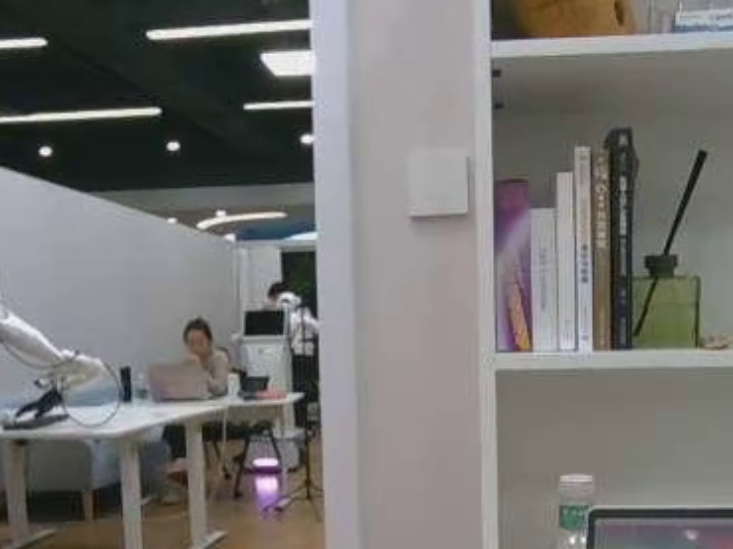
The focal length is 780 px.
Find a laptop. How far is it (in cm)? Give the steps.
Position in the image: (171, 379)
Opposite edges: (148, 384), (206, 379)
Apparent size = sqrt((206 - 148)^2 + (384 - 379)^2) = 58 px
Physical size: about 35.5 cm
Distance from the camera = focal length * physical size / apparent size = 780 * 35.5 / 58 = 477.4 cm
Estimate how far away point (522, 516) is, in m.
1.148
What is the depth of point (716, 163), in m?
1.075
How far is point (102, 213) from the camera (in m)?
5.241
